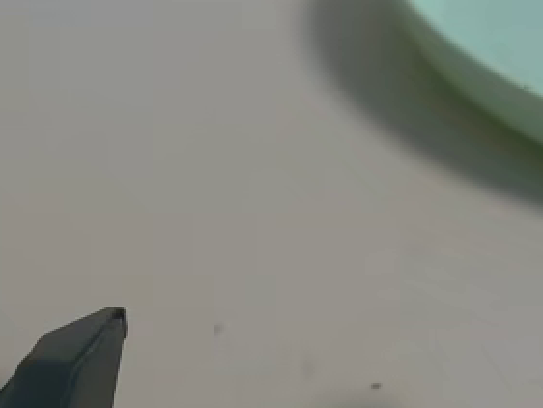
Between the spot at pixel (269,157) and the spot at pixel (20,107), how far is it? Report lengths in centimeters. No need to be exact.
7 cm

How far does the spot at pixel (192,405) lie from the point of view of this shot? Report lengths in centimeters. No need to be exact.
16 cm

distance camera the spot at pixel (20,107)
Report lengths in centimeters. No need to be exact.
23 cm

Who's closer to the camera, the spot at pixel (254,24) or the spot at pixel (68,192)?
the spot at pixel (68,192)

